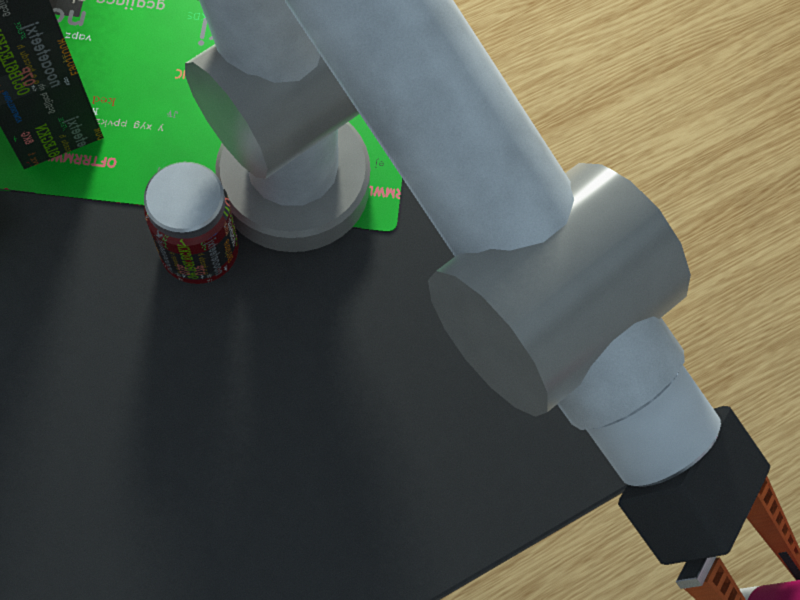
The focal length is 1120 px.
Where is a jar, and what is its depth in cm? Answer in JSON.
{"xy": [191, 222], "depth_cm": 83.1}
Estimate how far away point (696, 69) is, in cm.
195.5
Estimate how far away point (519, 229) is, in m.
0.580
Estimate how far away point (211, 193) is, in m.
0.841
